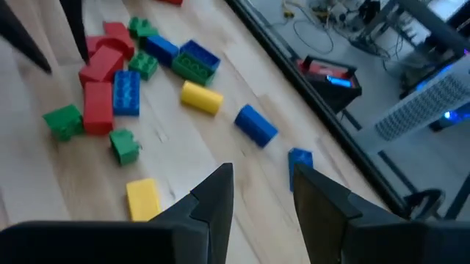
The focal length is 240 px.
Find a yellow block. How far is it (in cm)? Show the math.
Position in the image: (203, 98)
Opposite edges: (182, 90), (220, 105)
Span in pixels = sqrt((220 - 182)^2 + (105 - 90)^2) = 41 px
Physical span: about 5.8 cm
Distance from the camera = focal length * physical span / span in pixels = 240 * 5.8 / 41 = 34.0 cm
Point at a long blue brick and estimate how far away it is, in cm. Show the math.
Position in the image: (252, 123)
Opposite edges: (239, 111), (270, 139)
Span in pixels = sqrt((270 - 239)^2 + (139 - 111)^2) = 42 px
Physical span: about 6.2 cm
Distance from the camera = focal length * physical span / span in pixels = 240 * 6.2 / 42 = 35.4 cm
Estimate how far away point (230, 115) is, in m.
0.384
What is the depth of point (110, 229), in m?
0.035
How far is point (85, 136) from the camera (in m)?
0.291
